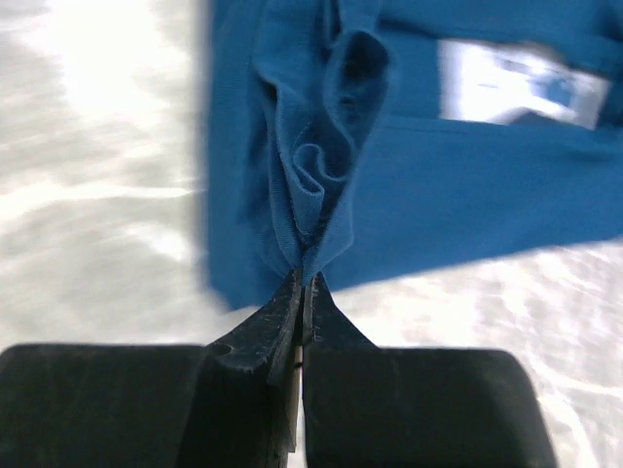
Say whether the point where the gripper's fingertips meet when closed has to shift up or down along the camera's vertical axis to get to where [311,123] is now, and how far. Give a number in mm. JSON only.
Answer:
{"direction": "up", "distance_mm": 72}

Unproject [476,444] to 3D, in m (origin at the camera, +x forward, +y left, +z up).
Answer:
(0.029, -0.012, -0.016)

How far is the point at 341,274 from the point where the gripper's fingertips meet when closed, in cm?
7.9

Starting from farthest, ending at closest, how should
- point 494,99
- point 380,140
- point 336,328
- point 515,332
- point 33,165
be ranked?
1. point 515,332
2. point 494,99
3. point 380,140
4. point 33,165
5. point 336,328

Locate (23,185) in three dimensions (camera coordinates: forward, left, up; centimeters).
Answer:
(17.5, 13.7, 2.1)

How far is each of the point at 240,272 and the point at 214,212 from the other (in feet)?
0.11

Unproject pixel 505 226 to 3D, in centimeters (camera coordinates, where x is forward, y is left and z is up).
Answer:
(25.0, -12.3, 0.4)

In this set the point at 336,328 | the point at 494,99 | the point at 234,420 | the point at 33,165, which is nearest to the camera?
the point at 234,420

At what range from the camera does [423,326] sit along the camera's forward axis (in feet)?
0.83

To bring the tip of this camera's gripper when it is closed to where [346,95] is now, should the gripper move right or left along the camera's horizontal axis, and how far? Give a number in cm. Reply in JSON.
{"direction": "right", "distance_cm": 2.0}

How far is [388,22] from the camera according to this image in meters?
0.21

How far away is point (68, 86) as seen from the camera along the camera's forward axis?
174 mm

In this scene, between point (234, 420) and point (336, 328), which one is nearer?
point (234, 420)

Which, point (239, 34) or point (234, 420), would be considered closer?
point (234, 420)

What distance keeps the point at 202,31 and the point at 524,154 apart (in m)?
0.21

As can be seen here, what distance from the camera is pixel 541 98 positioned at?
0.25 m

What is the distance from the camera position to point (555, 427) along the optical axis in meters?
0.31

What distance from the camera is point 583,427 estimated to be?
0.32 metres

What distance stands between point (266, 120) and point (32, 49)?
10.6 centimetres

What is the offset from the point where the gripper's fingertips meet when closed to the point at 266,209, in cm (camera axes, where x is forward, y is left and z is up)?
(4.4, 2.1, 3.0)

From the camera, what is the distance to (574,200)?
262 mm

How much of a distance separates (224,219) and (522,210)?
0.626 ft

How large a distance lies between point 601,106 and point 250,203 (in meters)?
0.25

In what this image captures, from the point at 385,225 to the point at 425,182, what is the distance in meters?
0.04

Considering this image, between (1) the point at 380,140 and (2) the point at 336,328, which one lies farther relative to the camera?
(1) the point at 380,140

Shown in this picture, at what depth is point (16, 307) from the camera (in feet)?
0.60

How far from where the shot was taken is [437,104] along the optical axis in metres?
0.23
